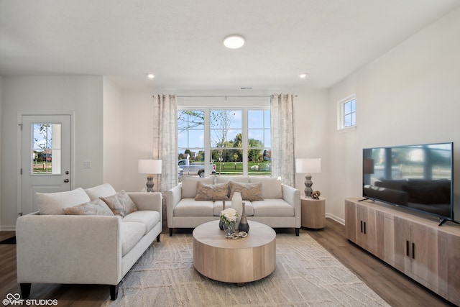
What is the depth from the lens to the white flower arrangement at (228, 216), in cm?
224.2
